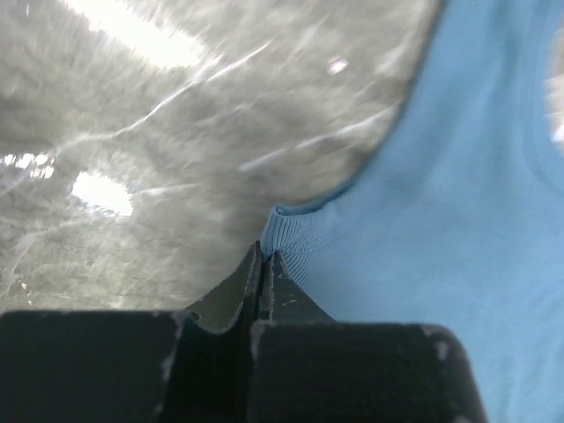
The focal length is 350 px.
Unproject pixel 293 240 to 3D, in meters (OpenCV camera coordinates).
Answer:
(0.006, 0.014, 0.180)

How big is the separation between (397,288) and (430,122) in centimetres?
9.8

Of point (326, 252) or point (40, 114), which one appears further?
point (326, 252)

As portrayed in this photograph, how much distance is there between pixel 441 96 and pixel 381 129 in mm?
36

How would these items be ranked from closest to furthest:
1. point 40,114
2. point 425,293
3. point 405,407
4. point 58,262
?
point 405,407, point 40,114, point 58,262, point 425,293

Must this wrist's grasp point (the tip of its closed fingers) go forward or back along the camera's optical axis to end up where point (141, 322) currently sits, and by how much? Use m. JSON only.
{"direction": "back", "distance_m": 0.116}

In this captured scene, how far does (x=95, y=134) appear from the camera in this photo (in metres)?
0.15

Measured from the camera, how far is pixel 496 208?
206mm

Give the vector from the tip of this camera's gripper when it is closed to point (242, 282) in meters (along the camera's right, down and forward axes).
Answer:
(-0.005, 0.002, -0.049)

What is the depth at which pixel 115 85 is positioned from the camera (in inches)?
5.60

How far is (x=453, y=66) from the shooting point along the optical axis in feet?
0.57

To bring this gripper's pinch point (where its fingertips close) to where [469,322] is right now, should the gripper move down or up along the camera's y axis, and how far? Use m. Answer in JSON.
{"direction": "down", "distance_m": 0.057}

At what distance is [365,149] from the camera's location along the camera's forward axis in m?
0.18

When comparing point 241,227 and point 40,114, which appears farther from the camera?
point 241,227

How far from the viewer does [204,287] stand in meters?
0.18

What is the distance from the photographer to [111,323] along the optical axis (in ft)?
0.11

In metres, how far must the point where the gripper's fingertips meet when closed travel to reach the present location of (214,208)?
0.04

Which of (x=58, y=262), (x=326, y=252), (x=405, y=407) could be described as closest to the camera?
(x=405, y=407)

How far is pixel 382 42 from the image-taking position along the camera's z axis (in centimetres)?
16.3

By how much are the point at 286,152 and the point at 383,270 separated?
0.302 feet

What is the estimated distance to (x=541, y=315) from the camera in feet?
0.81

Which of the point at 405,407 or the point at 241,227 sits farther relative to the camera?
the point at 241,227

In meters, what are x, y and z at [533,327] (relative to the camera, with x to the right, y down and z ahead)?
(0.184, 0.083, 0.248)

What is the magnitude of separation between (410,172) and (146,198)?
0.14m

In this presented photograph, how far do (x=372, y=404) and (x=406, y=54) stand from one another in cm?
17.7

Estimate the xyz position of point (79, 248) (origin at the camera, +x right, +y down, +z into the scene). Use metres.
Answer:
(-0.094, 0.016, 0.160)

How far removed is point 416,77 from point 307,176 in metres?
0.07
